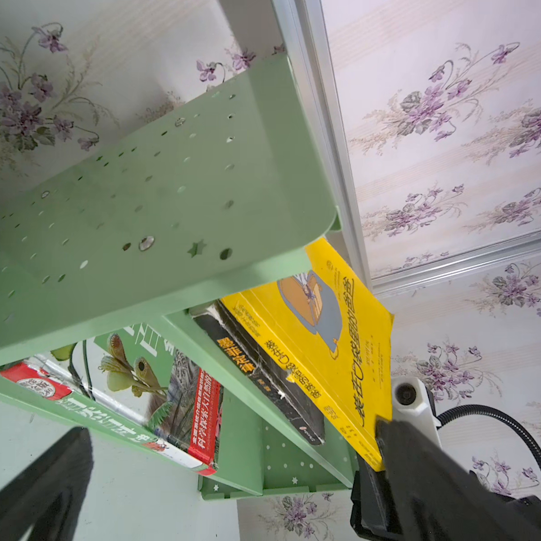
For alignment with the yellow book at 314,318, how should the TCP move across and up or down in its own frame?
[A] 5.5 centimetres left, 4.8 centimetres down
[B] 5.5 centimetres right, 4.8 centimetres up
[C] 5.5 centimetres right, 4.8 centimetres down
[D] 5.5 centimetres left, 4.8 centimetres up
[C] 5.5 centimetres right, 4.8 centimetres down
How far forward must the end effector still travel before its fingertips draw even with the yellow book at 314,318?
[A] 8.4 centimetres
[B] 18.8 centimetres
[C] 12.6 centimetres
[C] 12.6 centimetres
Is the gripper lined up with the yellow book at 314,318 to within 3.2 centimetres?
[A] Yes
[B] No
[B] No
